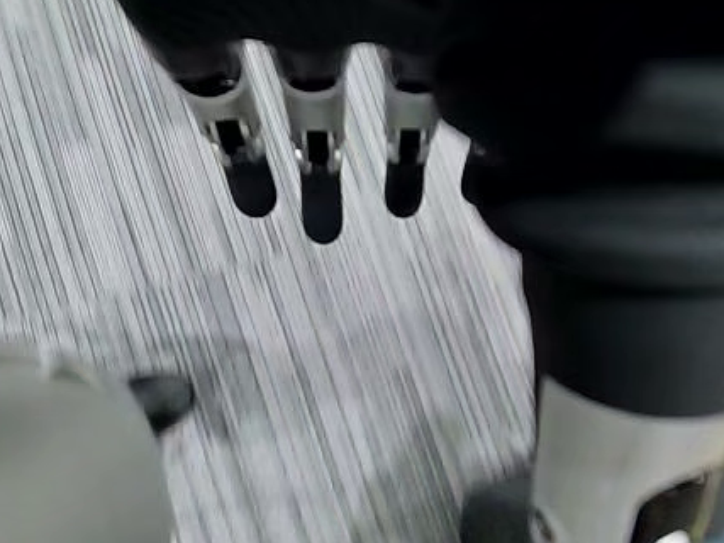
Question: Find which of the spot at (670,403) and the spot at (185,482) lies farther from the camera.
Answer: the spot at (185,482)

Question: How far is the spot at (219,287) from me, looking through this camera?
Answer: 59.2 cm

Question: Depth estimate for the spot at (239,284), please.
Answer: 59.8 cm

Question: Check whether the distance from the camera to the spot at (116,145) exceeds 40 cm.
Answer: yes

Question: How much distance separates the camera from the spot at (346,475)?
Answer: 57.5 cm

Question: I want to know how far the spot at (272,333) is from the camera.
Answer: 59.3 cm

